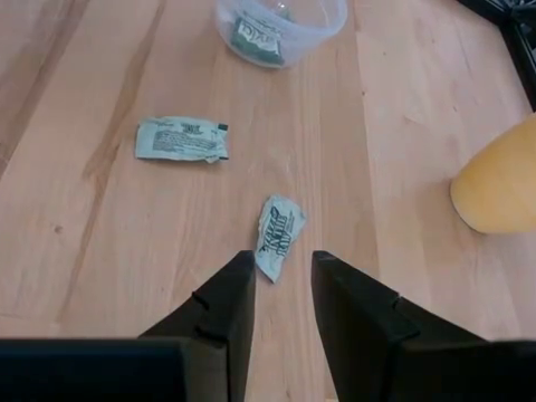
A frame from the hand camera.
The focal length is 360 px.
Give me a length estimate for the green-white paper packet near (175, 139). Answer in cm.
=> Best guess, 5.5cm.
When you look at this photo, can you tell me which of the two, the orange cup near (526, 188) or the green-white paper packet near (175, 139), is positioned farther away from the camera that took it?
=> The orange cup is more distant.
